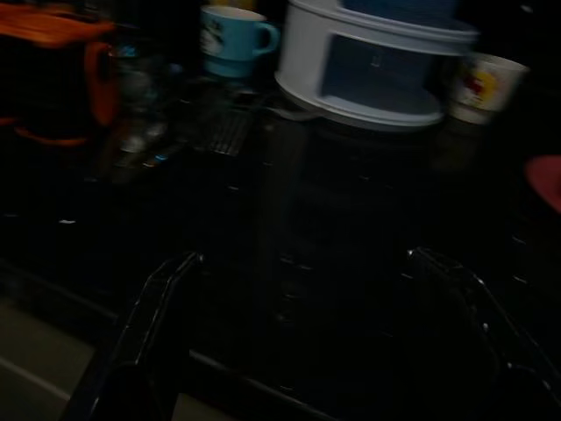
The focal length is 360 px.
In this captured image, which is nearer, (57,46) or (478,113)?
(57,46)

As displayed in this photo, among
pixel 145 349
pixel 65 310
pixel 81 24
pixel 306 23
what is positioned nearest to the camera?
pixel 145 349

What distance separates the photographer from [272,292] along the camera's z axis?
21.1cm

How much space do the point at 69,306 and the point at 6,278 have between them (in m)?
0.044

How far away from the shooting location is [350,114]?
0.429 m

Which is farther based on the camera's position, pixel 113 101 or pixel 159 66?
pixel 159 66

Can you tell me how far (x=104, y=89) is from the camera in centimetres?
29.4

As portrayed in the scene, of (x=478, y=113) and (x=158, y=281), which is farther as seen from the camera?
(x=478, y=113)

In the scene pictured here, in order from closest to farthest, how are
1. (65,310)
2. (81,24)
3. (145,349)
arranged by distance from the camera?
(145,349), (65,310), (81,24)

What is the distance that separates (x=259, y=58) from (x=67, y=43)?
285 mm

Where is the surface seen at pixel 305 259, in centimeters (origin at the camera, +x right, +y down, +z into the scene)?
(1.5, 3.4, 23.8)

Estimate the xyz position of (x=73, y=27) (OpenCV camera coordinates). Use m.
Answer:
(-0.158, -0.136, 0.268)

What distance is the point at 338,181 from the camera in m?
0.325

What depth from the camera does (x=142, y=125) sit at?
1.091ft

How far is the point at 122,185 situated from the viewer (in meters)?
0.266

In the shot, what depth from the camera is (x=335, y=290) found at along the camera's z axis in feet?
0.723

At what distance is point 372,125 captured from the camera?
1.416 feet

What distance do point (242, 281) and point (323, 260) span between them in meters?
0.058

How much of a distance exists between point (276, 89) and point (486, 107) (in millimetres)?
289

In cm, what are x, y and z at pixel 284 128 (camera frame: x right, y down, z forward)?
(0.2, -8.8, 39.5)

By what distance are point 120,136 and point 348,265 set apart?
8.92 inches

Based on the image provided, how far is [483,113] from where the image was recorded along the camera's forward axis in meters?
0.494

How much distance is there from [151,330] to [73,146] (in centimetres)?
27.9
